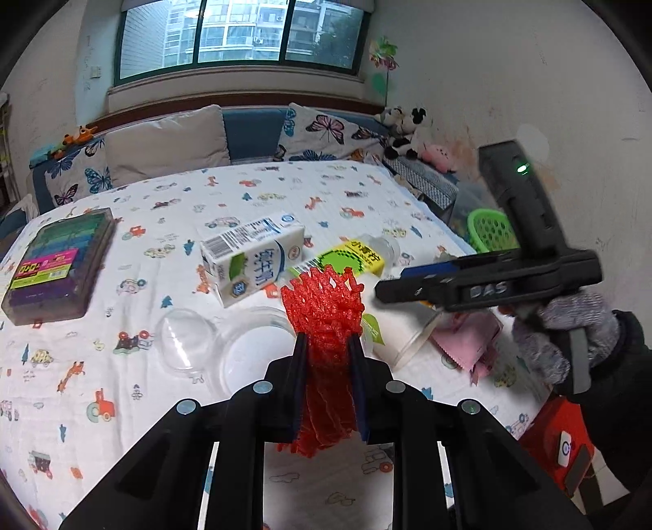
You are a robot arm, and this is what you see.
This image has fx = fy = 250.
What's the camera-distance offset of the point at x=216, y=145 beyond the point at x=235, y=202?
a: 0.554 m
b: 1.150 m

a

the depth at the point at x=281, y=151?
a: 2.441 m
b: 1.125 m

b

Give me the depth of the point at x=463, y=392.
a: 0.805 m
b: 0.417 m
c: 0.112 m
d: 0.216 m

d

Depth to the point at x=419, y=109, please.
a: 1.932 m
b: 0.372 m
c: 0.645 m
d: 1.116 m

d

